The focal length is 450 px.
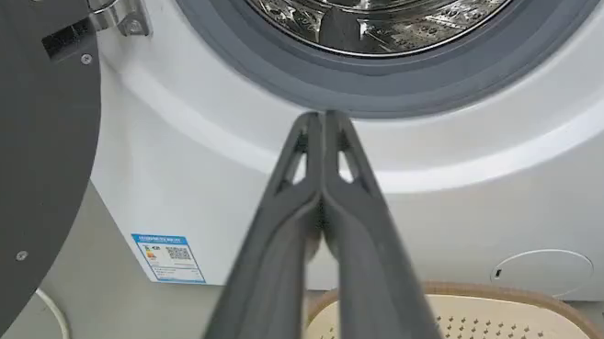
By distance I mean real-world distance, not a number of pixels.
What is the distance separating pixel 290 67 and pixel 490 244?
29.3 centimetres

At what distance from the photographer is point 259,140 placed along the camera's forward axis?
0.45m

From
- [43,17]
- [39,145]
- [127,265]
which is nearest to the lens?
[43,17]

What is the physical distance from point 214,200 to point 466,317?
294 mm

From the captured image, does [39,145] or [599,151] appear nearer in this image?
[39,145]

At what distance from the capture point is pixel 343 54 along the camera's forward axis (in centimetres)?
46.2

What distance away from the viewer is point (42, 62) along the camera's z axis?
30.4cm

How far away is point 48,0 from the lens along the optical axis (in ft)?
0.95

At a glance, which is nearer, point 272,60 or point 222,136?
point 272,60

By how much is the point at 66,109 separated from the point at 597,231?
0.51 m

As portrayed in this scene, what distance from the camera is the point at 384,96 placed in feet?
1.29

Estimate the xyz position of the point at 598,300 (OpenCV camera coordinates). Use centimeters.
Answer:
(39.1, 17.5, 59.2)

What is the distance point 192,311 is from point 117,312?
10.7 cm

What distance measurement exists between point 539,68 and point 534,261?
25.6cm

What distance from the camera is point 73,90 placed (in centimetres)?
33.2

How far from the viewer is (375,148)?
437 mm

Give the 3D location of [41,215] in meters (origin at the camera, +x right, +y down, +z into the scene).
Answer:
(-0.197, 0.034, 0.357)

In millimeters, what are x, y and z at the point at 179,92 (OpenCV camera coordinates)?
(-115, -72, 420)

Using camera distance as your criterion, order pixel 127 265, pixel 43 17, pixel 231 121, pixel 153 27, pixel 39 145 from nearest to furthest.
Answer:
1. pixel 43 17
2. pixel 39 145
3. pixel 153 27
4. pixel 231 121
5. pixel 127 265

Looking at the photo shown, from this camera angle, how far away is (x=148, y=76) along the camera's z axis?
40.8 centimetres

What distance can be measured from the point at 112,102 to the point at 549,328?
0.48 m

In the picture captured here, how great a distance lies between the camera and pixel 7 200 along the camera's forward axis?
327 mm
